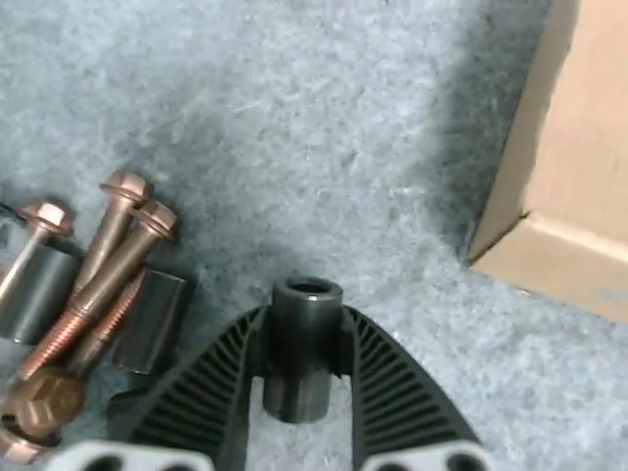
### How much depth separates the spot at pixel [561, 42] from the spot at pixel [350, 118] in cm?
About 4.3 centimeters

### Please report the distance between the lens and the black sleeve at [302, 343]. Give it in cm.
About 11.7 centimeters

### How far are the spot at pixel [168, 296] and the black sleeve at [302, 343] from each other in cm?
About 5.6 centimeters

